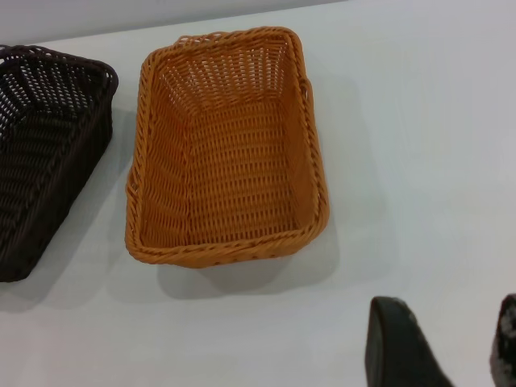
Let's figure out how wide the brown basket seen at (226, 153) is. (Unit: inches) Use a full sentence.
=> The brown basket seen at (226, 153) measures 7.5 inches across.
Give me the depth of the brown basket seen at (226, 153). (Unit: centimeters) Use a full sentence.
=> In camera coordinates, the brown basket seen at (226, 153) has a depth of 58.8 centimeters.
